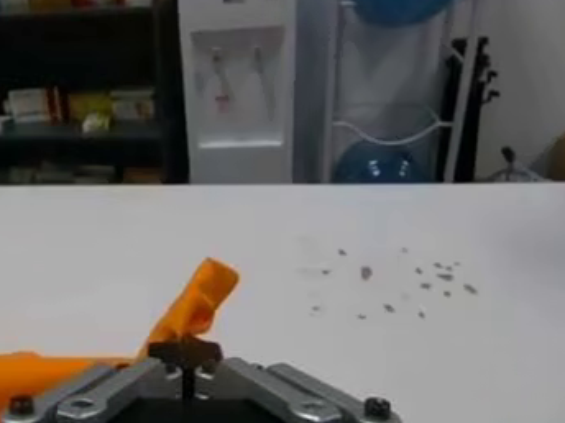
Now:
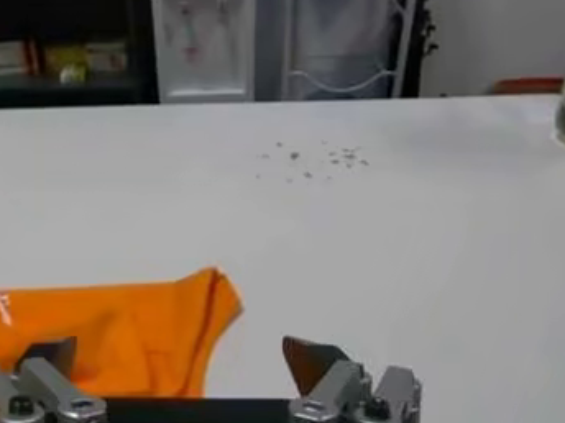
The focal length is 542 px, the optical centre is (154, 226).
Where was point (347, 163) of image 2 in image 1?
[443, 288]
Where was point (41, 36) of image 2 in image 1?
[65, 83]
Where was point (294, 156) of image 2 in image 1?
[366, 273]
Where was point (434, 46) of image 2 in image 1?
[494, 93]
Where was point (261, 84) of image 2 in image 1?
[301, 136]
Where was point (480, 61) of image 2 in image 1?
[546, 109]
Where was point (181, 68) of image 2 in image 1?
[212, 118]
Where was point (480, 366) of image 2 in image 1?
out of view
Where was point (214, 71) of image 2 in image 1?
[248, 121]
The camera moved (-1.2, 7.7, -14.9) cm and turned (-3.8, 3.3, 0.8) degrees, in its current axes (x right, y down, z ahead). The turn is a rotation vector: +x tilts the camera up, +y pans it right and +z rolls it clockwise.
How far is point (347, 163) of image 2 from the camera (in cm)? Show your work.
In image 1: (443, 288)
Lens distortion: small
With the camera's turn undone = (443, 288) rotated by (3.8, -3.3, -0.8) degrees = (403, 247)
Shift in y = 247 - 163 = 84 px
Pixels from centre = 247 - 226 = 21 px
Depth = (focal length * move down - pixels from centre * move ahead) / shift = (542 * 7.7 - 21 * (-14.9)) / 84 = (4173.4 - (-312.9)) / 84 = 4486.3 / 84 = 53.4 cm
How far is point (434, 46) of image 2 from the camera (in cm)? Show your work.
In image 1: (494, 93)
Lens distortion: small
With the camera's turn undone = (494, 93) rotated by (3.8, -3.3, -0.8) degrees = (456, 55)
Shift in x = 456 - 434 = 22 px
Pixels from centre = 456 - 154 = 302 px
Depth = (focal length * move right - pixels from centre * move ahead) / shift = (542 * (-1.2) - 302 * (-14.9)) / 22 = (-650.4 - (-4499.8)) / 22 = 3849.4 / 22 = 175.0 cm
